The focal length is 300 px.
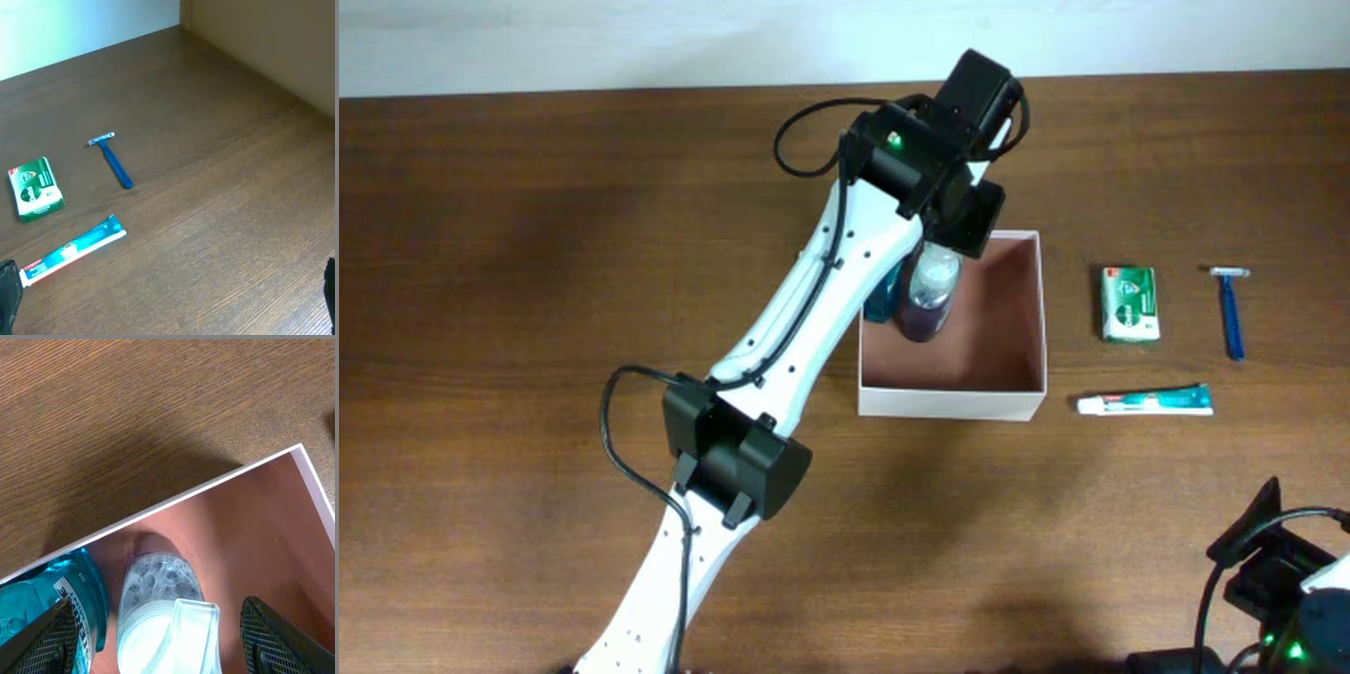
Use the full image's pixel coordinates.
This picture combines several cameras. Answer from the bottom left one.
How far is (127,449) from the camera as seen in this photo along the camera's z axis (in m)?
0.252

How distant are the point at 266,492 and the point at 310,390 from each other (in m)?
0.101

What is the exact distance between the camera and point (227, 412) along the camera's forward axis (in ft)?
0.846

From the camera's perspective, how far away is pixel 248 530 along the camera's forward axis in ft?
0.847

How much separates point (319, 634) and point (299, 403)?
0.199m

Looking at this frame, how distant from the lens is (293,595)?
260 mm

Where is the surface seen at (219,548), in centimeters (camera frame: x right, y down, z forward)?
(4.4, 3.5, 25.7)

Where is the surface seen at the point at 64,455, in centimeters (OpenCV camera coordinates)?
(-8.5, -4.2, 24.8)

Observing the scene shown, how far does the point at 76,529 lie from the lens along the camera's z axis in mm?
249

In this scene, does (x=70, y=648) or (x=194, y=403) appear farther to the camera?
(x=194, y=403)

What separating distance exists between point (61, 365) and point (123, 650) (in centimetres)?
22.6

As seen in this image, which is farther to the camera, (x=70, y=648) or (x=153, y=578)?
(x=153, y=578)

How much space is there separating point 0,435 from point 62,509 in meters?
0.080

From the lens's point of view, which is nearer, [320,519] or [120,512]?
[320,519]

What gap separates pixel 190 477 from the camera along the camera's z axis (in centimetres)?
25.6

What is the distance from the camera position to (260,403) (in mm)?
260

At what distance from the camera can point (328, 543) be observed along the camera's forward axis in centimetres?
18.4
